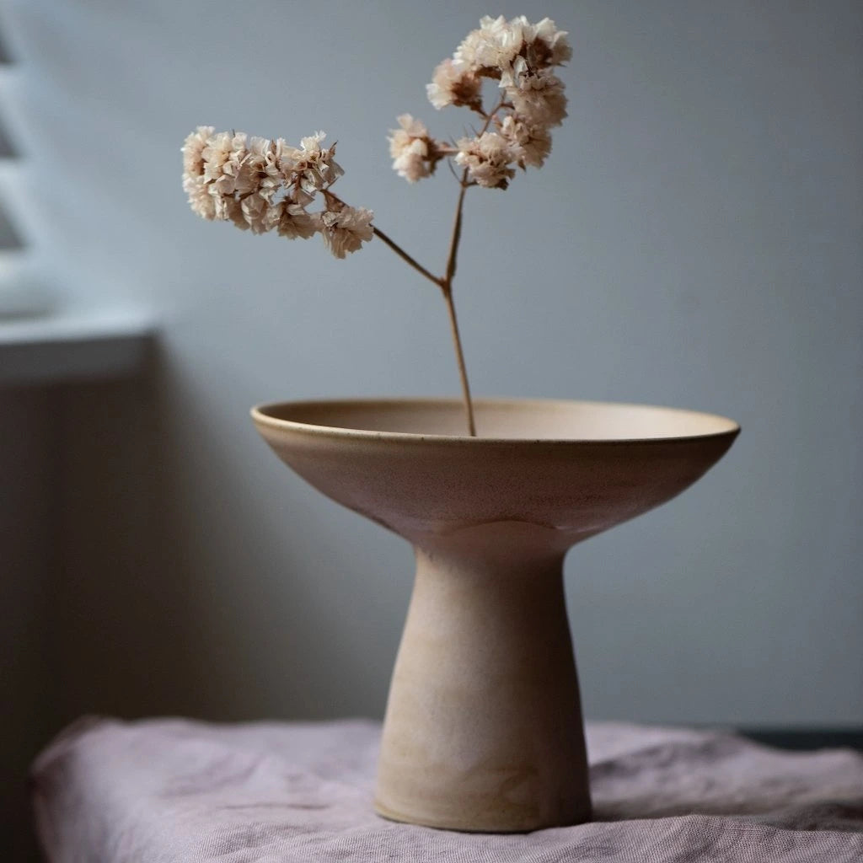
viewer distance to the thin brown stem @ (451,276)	54.0 cm
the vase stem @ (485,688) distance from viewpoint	53.5 cm
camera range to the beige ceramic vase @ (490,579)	53.9 cm
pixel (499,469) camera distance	49.6 cm
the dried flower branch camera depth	54.3 cm
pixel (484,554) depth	53.4 cm
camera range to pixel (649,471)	50.7 cm
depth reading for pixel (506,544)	52.9 cm
